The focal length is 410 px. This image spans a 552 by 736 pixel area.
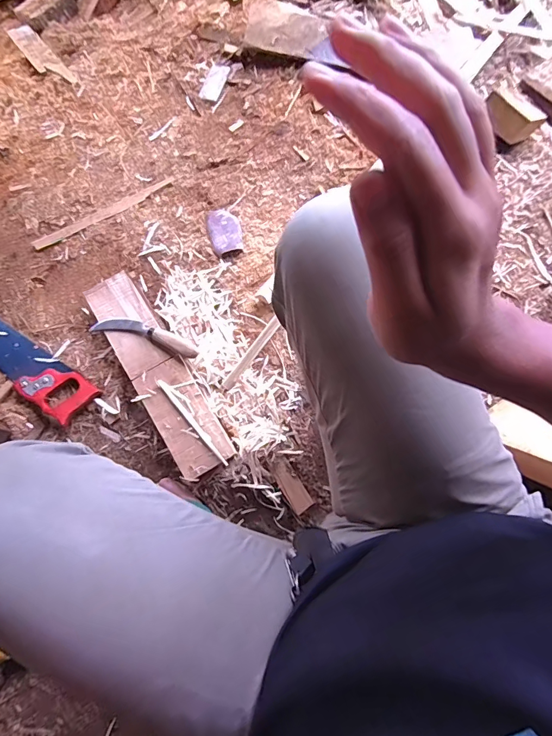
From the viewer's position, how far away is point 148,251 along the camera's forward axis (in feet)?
2.773

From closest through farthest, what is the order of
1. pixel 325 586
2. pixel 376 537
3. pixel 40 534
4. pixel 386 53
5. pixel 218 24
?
1. pixel 386 53
2. pixel 40 534
3. pixel 325 586
4. pixel 376 537
5. pixel 218 24

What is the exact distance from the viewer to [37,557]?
1.018ft

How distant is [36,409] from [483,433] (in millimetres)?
750

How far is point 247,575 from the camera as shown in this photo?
0.412m

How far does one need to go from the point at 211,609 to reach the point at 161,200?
2.582 feet

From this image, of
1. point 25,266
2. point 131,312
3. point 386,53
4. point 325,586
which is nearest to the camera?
point 386,53

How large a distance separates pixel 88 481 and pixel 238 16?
1065 millimetres

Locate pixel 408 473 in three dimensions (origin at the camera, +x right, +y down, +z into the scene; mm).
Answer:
(133, 105, 411)

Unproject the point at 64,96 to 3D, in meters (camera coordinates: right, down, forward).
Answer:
(-0.461, -0.592, 0.899)

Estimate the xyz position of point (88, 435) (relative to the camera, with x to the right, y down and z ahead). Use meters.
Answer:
(-0.353, 0.126, 0.776)

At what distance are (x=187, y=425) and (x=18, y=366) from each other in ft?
1.152

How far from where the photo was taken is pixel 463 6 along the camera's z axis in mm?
1101

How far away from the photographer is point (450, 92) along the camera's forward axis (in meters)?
0.159

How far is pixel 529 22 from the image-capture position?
1132 mm

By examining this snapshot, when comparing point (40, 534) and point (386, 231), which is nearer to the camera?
point (386, 231)

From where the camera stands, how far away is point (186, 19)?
0.943 metres

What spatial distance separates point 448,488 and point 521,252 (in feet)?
2.229

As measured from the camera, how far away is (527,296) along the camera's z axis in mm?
825

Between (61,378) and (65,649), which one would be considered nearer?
(65,649)

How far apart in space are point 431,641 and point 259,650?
0.680 ft

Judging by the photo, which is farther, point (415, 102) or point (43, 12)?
point (43, 12)

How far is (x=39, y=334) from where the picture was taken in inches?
31.68
